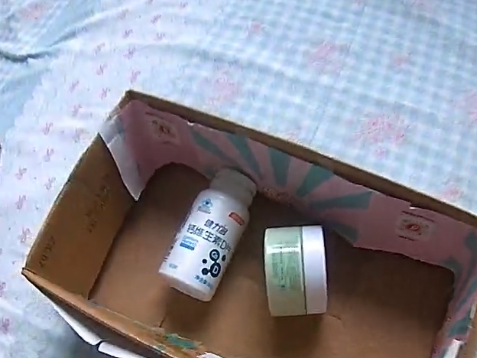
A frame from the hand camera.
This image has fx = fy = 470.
- Pushing the open cardboard box at (70,219) rightward: does that bring it nearer the image centre?
a: yes b: no
- a: yes
- If tape were laid horizontally from the left edge of the picture, which would it reach using less tape, the white pill bottle at (206,245) or the white lid?
a: the white pill bottle b: the white lid
- a: the white pill bottle
- Imagine a barrier running down the right edge of the frame. Which would be nearer to it sideways, the white lid or the white pill bottle at (206,245)?
a: the white lid b: the white pill bottle
- a: the white lid
